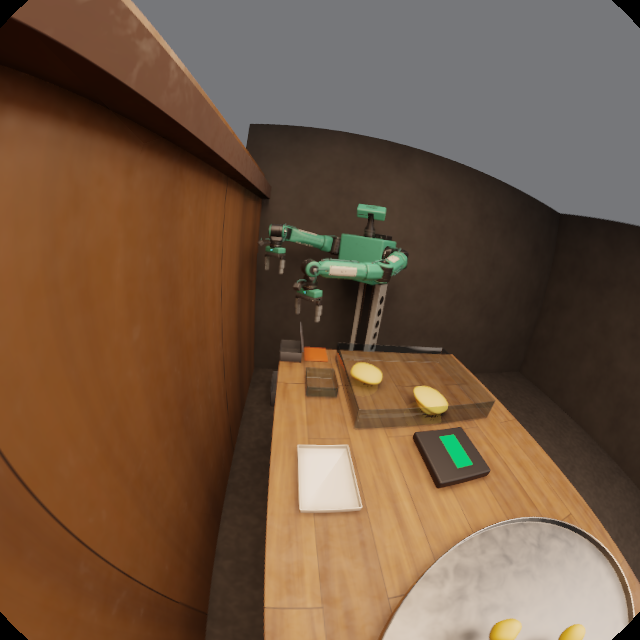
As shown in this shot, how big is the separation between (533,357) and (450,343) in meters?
1.392

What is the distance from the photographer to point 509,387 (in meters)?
2.398

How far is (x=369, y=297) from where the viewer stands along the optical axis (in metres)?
1.896

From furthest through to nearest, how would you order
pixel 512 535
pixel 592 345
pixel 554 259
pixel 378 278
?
pixel 554 259
pixel 592 345
pixel 378 278
pixel 512 535

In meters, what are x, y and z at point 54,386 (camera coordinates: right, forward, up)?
(-0.335, 0.199, -0.084)

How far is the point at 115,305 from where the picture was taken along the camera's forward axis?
1.132 ft

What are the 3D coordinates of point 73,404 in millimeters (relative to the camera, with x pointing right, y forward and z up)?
(-341, 233, -117)

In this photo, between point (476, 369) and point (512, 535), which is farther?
point (476, 369)

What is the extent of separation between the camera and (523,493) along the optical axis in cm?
49.8

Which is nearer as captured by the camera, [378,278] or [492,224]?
[378,278]

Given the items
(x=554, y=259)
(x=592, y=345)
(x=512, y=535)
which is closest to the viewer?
(x=512, y=535)

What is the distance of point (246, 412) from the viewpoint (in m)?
1.792

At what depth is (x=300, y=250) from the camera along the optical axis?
80.36 inches

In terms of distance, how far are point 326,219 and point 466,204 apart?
4.346 feet

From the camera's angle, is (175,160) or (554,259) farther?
(554,259)

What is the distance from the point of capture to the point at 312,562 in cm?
37.4

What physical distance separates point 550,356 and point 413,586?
127.71 inches

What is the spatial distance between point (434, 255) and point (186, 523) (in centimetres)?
245.8

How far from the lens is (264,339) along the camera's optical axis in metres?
2.292

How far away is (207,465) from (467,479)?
934 mm

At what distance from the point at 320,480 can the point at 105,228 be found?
2.352 feet

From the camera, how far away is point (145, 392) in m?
0.453

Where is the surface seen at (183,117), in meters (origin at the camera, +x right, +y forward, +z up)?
(-0.245, 0.324, 0.364)
